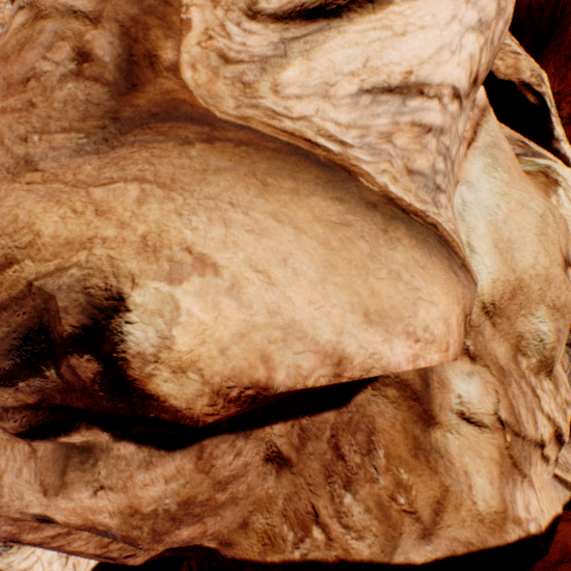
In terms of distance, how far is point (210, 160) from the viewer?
3.62 metres

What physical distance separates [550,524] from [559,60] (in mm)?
13859

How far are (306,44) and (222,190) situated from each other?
9.24 ft

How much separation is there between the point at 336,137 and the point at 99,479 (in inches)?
243

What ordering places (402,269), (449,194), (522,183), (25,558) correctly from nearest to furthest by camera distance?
(402,269) < (449,194) < (522,183) < (25,558)

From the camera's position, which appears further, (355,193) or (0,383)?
(0,383)

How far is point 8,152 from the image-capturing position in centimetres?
433

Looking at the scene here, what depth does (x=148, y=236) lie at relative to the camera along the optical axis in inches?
124

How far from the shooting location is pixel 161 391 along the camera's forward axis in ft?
10.1

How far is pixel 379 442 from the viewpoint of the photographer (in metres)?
4.77

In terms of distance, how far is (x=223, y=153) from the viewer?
370 centimetres

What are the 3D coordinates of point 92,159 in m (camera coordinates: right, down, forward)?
(-2.33, -1.53, 4.02)

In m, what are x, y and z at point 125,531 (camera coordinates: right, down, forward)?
(-2.49, 3.81, 5.12)

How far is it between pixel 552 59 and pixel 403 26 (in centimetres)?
1171

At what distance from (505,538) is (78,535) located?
25.2 ft

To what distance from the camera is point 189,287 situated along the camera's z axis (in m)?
2.93

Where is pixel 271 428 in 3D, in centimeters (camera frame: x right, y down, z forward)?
(-22, 222, 516)

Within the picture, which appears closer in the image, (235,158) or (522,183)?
(235,158)

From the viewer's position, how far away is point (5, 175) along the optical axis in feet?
13.4

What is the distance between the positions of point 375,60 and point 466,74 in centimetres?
111

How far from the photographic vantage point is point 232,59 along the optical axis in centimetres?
474

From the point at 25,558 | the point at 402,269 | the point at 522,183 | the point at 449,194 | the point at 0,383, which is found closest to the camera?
the point at 402,269
